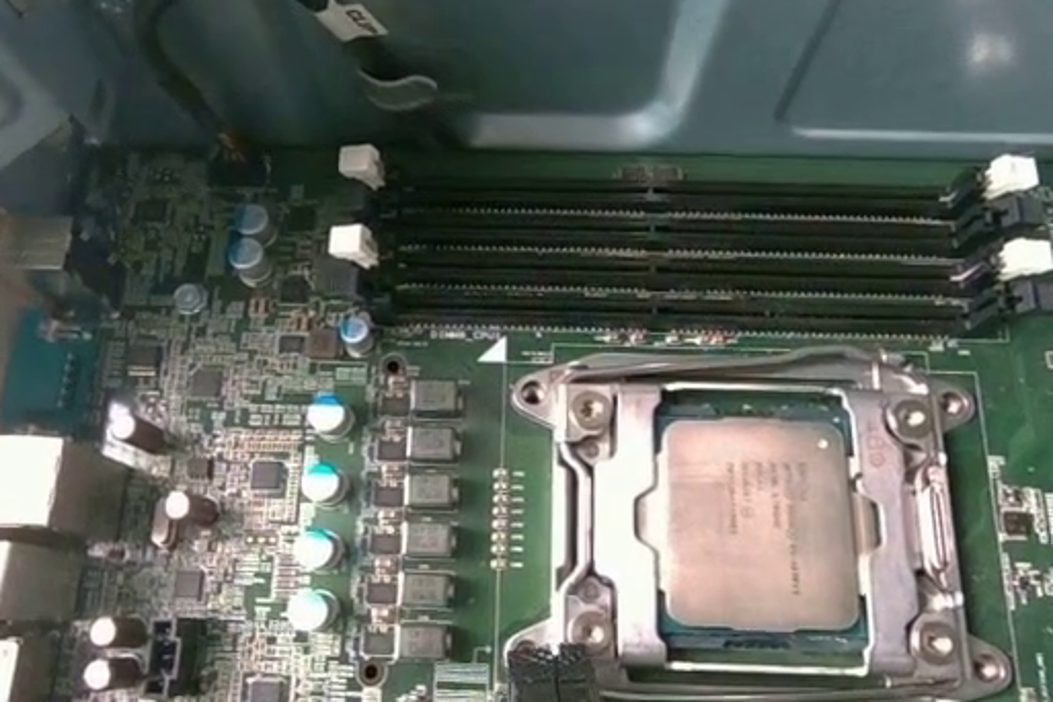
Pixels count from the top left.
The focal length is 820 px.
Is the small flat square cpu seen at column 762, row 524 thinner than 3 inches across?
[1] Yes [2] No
[1]
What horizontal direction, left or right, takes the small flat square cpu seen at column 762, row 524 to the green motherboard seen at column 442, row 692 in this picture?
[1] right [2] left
[2]
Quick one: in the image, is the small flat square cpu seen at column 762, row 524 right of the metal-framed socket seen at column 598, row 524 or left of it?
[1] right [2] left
[1]
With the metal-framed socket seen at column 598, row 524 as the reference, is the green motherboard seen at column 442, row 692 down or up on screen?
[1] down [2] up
[1]
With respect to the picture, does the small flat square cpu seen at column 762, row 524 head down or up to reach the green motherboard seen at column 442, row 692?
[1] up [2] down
[2]
